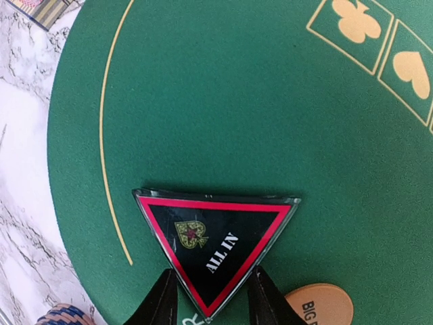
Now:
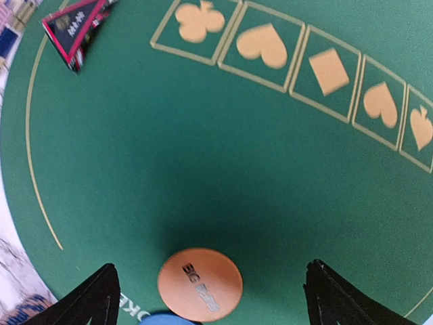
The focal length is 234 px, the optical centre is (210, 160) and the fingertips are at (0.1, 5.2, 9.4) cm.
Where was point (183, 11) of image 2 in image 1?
[339, 3]
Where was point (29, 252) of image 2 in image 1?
[74, 255]
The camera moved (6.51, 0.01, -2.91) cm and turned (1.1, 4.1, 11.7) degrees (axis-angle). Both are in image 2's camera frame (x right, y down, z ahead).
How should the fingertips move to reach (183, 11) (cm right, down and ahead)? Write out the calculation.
In image 1: (339, 3)
Lens distortion: too large to triangulate
Estimated depth ≈ 13.3 cm
Right of the camera ≈ -1.9 cm
Down from the camera ≈ -9.9 cm
From the fingertips = (right, down, depth) − fingertips = (-1.9, -9.9, 13.3) − (0.1, 5.2, 9.4) = (-2.0, -15.1, 3.9) cm
Between the fingers? no
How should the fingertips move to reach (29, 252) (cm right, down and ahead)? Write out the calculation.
In image 1: (74, 255)
Lens distortion: too large to triangulate
Estimated depth ≈ 12.6 cm
Right of the camera ≈ -13.3 cm
Down from the camera ≈ 6.7 cm
From the fingertips = (right, down, depth) − fingertips = (-13.3, 6.7, 12.6) − (0.1, 5.2, 9.4) = (-13.4, 1.5, 3.2) cm
Between the fingers? no
